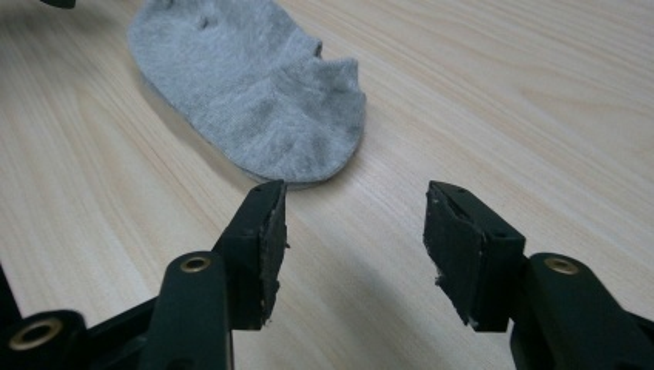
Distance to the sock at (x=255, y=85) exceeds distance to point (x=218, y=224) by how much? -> 23 mm.
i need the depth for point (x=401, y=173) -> 157 mm.
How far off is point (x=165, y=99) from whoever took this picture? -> 184 mm.
